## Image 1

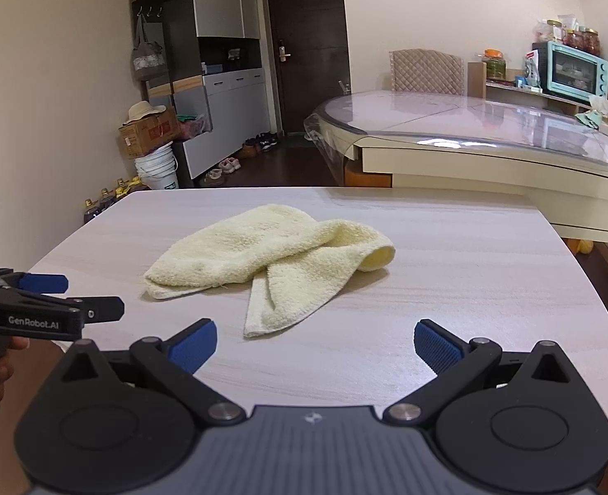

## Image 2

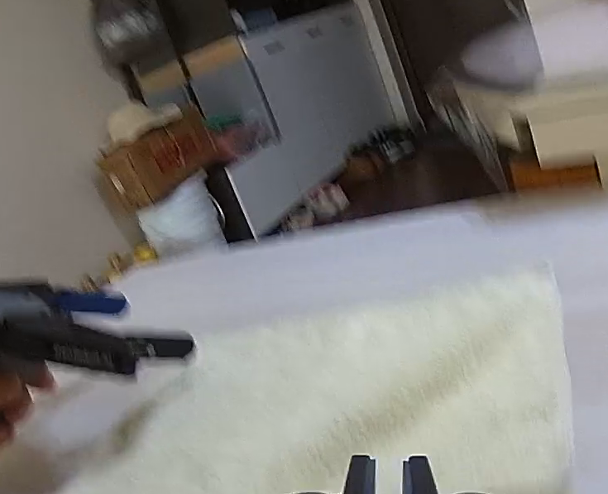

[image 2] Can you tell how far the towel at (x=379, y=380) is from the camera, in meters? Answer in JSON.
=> {"result_m": 0.32}
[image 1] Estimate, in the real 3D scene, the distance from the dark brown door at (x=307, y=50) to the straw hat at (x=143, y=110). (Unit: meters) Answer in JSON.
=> {"result_m": 2.08}
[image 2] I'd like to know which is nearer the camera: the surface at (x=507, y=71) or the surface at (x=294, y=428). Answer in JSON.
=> {"result": "surface at (x=294, y=428)"}
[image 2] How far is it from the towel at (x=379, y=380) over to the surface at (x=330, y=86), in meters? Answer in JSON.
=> {"result_m": 2.92}
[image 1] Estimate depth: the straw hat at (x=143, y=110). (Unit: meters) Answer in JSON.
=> {"result_m": 1.78}
